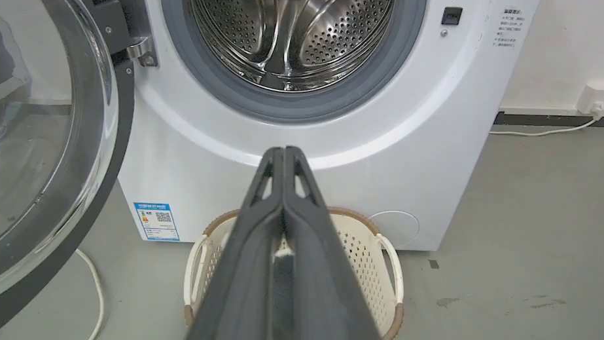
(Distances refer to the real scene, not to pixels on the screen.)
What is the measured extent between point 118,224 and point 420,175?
66.9cm

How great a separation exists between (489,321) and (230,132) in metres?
0.567

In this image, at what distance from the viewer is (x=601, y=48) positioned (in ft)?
3.010

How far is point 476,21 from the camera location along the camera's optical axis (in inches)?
15.36

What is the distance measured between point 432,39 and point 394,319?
0.371 m

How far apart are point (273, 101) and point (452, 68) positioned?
26.4 cm

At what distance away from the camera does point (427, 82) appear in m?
0.451

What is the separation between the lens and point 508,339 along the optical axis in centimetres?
57.2

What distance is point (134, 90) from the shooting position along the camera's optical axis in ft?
1.484

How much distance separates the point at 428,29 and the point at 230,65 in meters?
0.290

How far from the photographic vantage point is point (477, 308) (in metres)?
0.612

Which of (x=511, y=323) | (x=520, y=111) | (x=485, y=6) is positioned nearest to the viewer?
(x=485, y=6)

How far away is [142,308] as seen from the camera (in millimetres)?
592

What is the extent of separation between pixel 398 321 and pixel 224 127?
1.208ft

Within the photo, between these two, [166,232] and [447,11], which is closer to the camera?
[447,11]

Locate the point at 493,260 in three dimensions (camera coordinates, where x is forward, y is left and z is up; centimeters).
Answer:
(69.2, -40.2, -19.0)

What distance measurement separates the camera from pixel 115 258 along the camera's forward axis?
0.671 metres

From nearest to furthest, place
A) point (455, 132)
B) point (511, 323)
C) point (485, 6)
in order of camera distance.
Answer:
1. point (485, 6)
2. point (455, 132)
3. point (511, 323)

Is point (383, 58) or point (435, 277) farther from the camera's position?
point (435, 277)

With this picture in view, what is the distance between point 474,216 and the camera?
784 mm

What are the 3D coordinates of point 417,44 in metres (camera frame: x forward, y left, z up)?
(0.421, -0.156, 0.169)

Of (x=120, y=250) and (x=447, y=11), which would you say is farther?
(x=120, y=250)

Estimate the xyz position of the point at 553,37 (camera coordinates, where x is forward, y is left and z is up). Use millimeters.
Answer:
(900, -744, 388)
